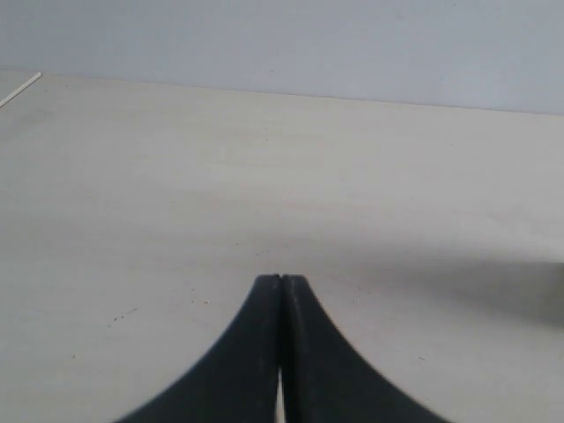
<question>What's the straight distance from point (314, 251) over to point (197, 16)?
1) 15 centimetres
2) 24 centimetres
3) 39 centimetres</question>
<answer>3</answer>
<question>Please give distance of point (471, 207) from point (505, 373).
1) 9 centimetres
2) 19 centimetres</question>
<answer>2</answer>
<question>Which has the larger distance to the camera, point (505, 373) or point (471, 207)?
1) point (471, 207)
2) point (505, 373)</question>
<answer>1</answer>
<question>If you measured straight from point (57, 257) to point (445, 300) with a ruler, what would you get?
1) 61 centimetres
2) 9 centimetres
3) 32 centimetres
4) 17 centimetres</question>
<answer>3</answer>
<question>From where the camera sits, does point (445, 300) lie nearer than point (197, 16)?
1) Yes
2) No</question>
<answer>1</answer>
<question>Check: point (314, 251) nearer than 50 centimetres to camera?
1) Yes
2) No</question>
<answer>1</answer>
